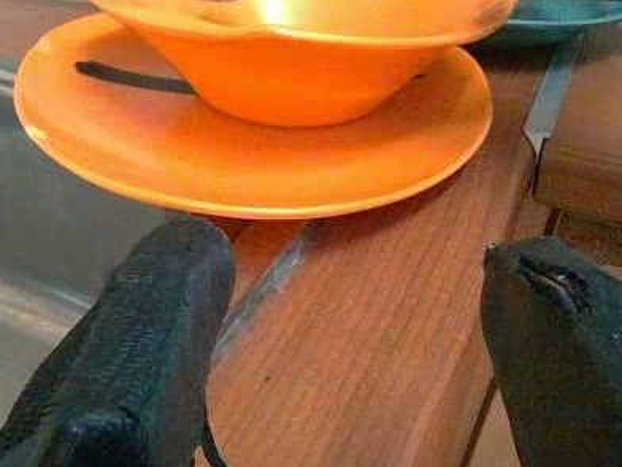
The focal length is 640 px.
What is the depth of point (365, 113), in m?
0.288
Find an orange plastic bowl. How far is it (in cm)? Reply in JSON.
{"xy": [311, 54], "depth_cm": 22.0}
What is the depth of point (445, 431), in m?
0.168
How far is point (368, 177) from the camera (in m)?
0.247
